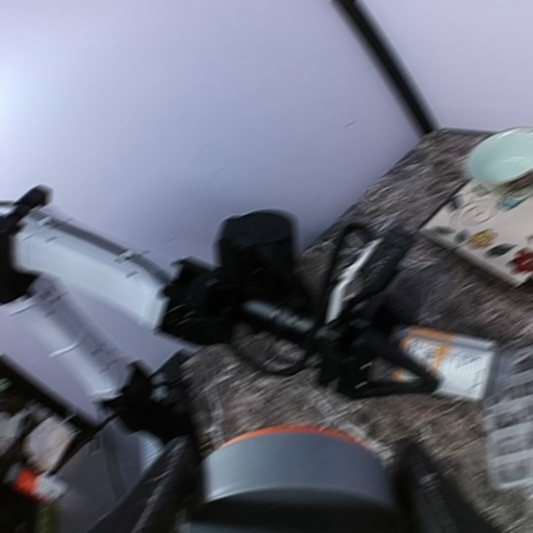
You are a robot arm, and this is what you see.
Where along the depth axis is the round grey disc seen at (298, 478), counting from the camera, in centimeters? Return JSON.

{"estimate_cm": 7.2}

